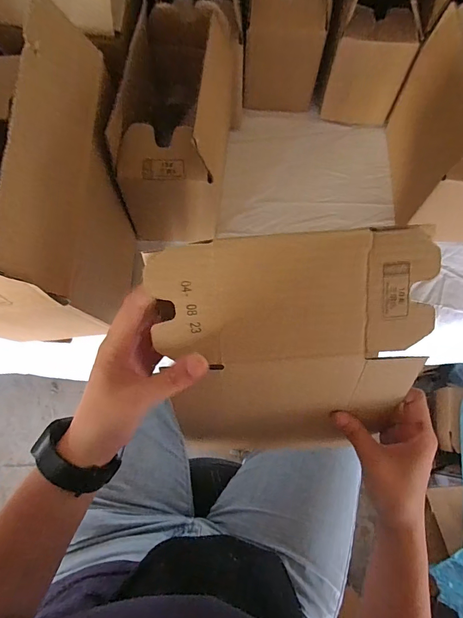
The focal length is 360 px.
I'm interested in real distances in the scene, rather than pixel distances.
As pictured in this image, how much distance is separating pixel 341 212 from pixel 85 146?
0.324 m

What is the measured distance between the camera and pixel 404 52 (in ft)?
1.469

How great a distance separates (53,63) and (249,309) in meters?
0.245

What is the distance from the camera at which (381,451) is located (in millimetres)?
314

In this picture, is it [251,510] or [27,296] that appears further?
[251,510]

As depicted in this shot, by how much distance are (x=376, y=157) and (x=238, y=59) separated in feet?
0.741

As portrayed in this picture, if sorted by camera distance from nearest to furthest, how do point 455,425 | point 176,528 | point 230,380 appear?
1. point 230,380
2. point 176,528
3. point 455,425

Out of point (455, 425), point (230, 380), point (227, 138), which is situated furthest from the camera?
point (455, 425)

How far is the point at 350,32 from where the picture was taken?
1.478ft

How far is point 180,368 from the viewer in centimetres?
24.5

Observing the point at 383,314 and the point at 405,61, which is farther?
the point at 405,61

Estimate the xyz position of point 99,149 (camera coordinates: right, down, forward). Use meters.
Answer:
(-0.120, -0.143, 0.351)

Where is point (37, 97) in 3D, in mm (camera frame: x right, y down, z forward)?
(-145, -156, 291)

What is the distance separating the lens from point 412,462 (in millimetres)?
305

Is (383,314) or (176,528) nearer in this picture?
(383,314)

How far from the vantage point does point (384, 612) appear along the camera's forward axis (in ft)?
0.954

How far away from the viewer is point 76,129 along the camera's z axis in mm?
323

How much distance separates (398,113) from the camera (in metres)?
0.512

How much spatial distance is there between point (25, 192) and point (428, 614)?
473 millimetres

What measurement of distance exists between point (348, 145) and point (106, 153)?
0.351m

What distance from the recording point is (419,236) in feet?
0.846

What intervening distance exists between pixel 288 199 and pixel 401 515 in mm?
395

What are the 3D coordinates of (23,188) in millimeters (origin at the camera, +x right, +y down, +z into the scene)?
(-151, -86, 277)
